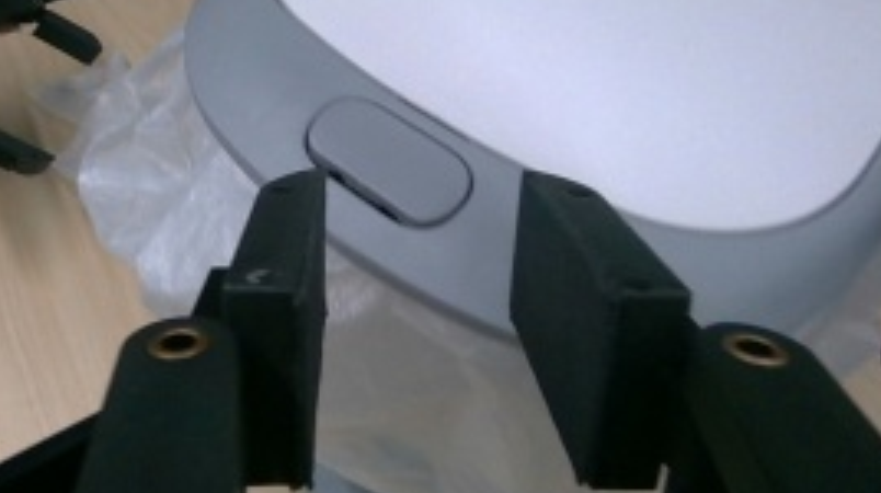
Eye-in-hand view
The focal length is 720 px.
Vertical direction in the photo, the lid to the grey push button: down.
Carrying the lid to the grey push button means a horizontal move to the left in the frame.
